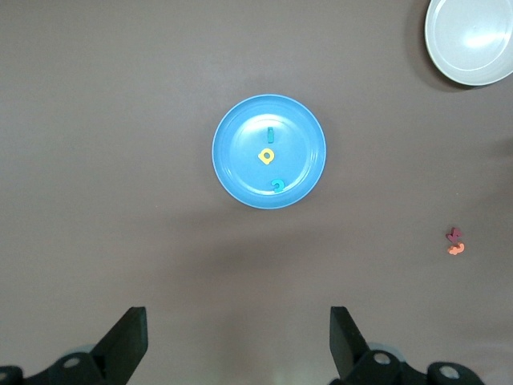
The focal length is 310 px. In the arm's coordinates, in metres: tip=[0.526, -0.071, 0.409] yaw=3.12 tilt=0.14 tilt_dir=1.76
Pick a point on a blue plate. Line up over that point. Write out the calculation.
Blue plate: pixel (269, 142)
Spot straight below the gripper: (246, 181)
Gap right in the image: about 0.043 m
Gap up in the image: about 0.068 m
Image right, in the arm's axes = (cos(yaw), sin(yaw)) = (cos(3.12), sin(3.12)) = (-1.000, 0.022)
Image up, in the arm's axes = (-sin(yaw), cos(yaw)) = (-0.022, -1.000)
Move = gap right * image right + gap up * image up = 0.043 * (-1.000, 0.022) + 0.068 * (-0.022, -1.000) = (-0.044, -0.067) m
Target = tip + move = (0.526, -0.071) + (-0.044, -0.067) = (0.482, -0.138) m
Length of the move = sqrt((-0.044)^2 + (-0.067)^2) = 0.080 m
Lined up already (within 0.02 m)? 0.080 >= 0.02, so no
